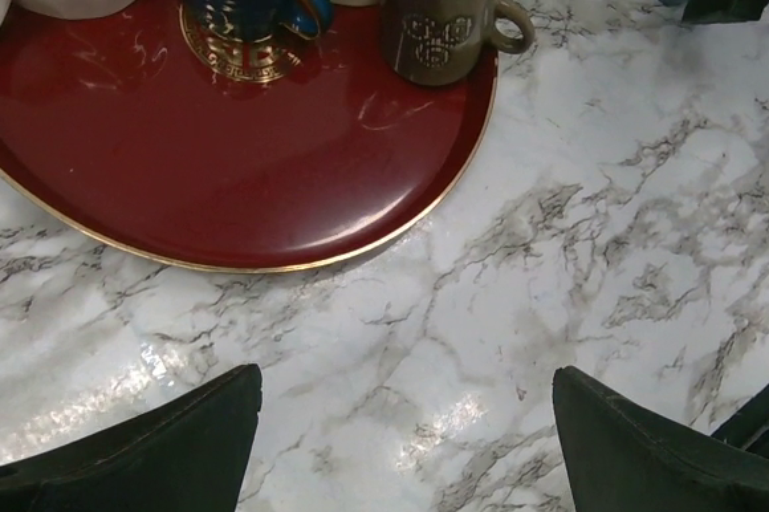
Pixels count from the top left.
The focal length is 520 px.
Prompt: sideways move needed to align with the red tray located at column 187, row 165? Round it.
Response: 0.12 meters left, approximately.

Prompt: Distance the end effector must still advance to draw level with the red tray? Round it.
Response: The red tray is 0.16 meters ahead.

Prompt: Robot, is the dark blue mug under 0.6 meters from your finger tips? Answer yes or no.
Response: yes

